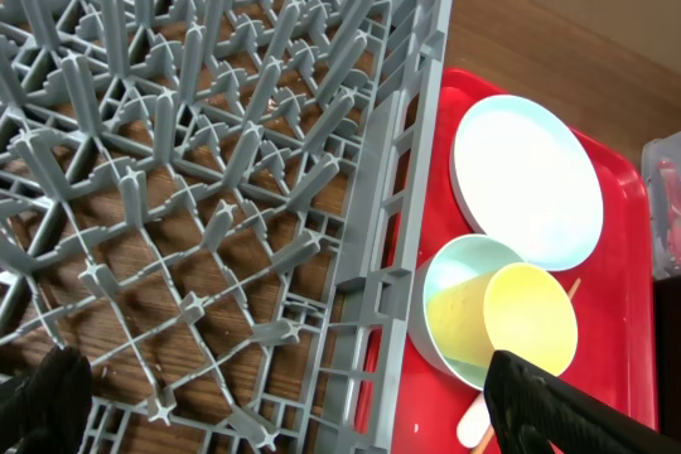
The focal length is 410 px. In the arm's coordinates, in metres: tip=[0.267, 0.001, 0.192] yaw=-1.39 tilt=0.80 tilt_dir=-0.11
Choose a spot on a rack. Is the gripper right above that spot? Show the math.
Rack: pixel (136, 189)
Where the gripper would land: (199, 360)
Offset right in the picture ≈ -0.047 m
Offset up in the picture ≈ 0.086 m
Picture right, in the arm's axes = (cos(yaw), sin(yaw)) = (cos(-1.39), sin(-1.39)) = (0.180, -0.984)
Picture up, in the arm's axes = (-sin(yaw), cos(yaw)) = (0.984, 0.180)
Move = offset right × picture right + offset up × picture up = -0.047 × (0.180, -0.984) + 0.086 × (0.984, 0.180) = (0.076, 0.062) m
Goal = tip + move = (0.267, 0.001) + (0.076, 0.062) = (0.343, 0.063) m
Length of the move = √(0.076² + 0.062²) = 0.098 m
Lined up (within 0.02 m)? 0.098 ≥ 0.02, so no
